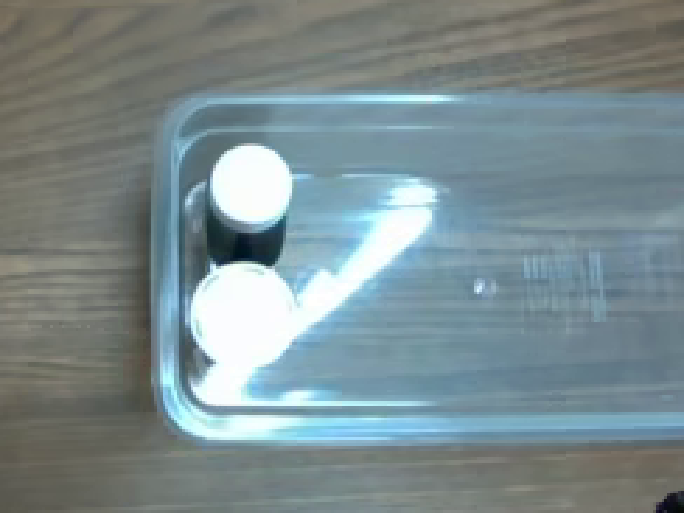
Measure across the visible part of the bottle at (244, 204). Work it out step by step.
Real size: about 2.9 cm
Edges: (207, 202), (288, 208)
Apparent size = sqrt((288 - 207)^2 + (208 - 202)^2) = 81 px
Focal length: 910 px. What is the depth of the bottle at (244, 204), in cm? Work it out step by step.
Depth = focal length * real size / apparent size = 910 * 2.9 / 81 = 32.6 cm
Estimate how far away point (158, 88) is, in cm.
45.6
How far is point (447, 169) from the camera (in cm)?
45.1
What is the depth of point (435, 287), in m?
0.442
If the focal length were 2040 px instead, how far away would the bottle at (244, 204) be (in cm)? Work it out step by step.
Depth = focal length * real size / apparent size = 2040 * 2.9 / 81 = 73.0 cm
